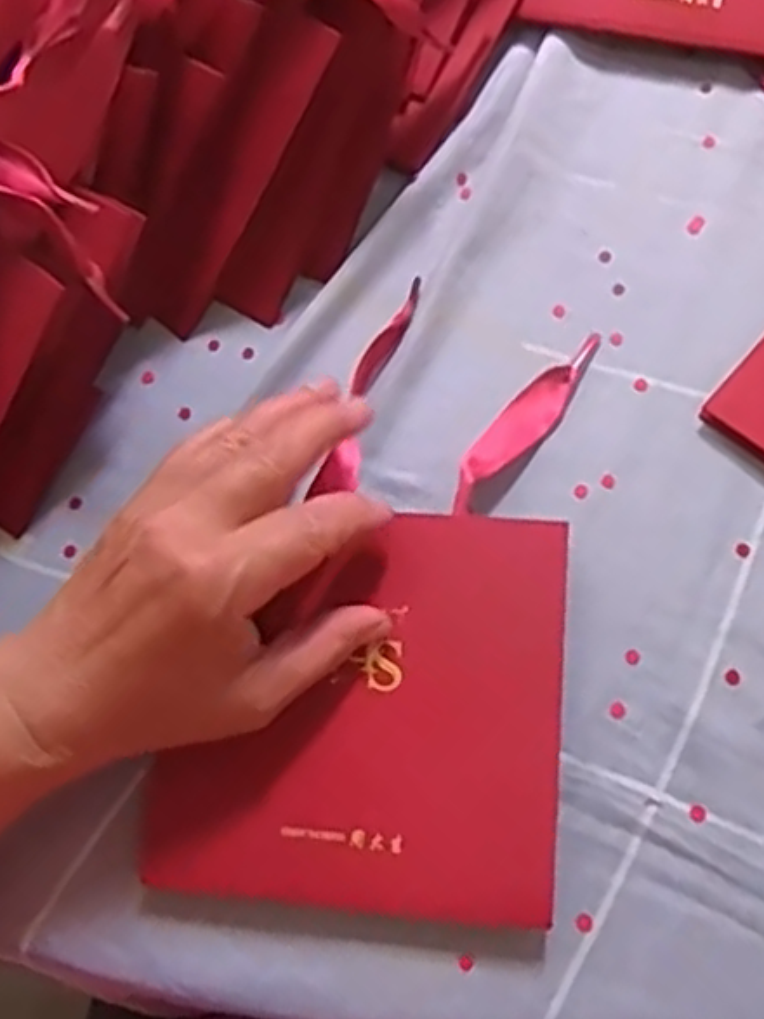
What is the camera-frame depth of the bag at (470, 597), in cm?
38.1
